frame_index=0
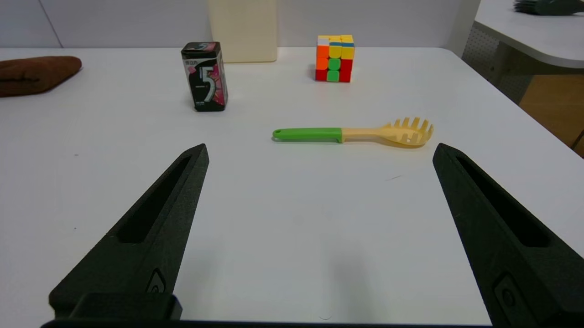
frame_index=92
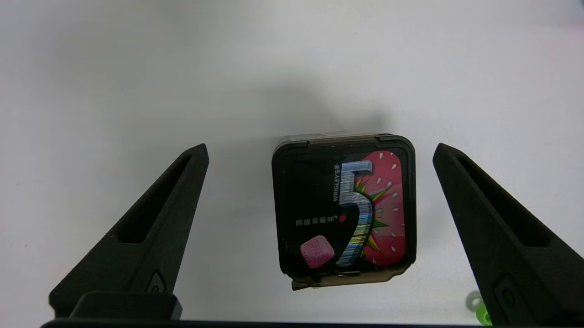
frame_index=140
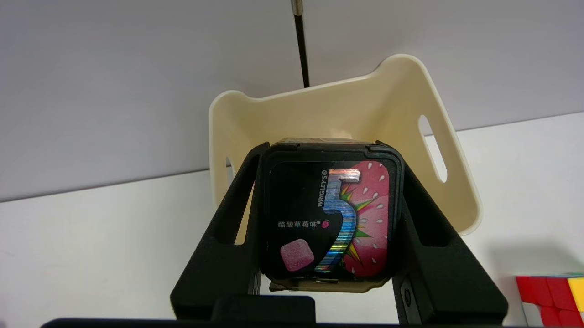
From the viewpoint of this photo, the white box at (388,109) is 208 millimeters away.
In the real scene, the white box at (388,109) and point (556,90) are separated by 139 millimeters, point to point.
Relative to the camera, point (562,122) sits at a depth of 267 millimeters.
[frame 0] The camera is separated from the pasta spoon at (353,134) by 328 millimeters.
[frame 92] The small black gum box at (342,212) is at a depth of 86 millimeters.
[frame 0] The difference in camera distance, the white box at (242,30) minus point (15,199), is 232 millimeters.
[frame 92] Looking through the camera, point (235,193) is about 167 millimeters away.
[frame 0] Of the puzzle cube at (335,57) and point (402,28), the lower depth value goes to the puzzle cube at (335,57).
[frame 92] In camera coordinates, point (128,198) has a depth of 166 millimeters.
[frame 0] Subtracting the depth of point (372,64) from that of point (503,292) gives -444 millimeters.
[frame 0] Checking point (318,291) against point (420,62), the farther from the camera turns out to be point (420,62).
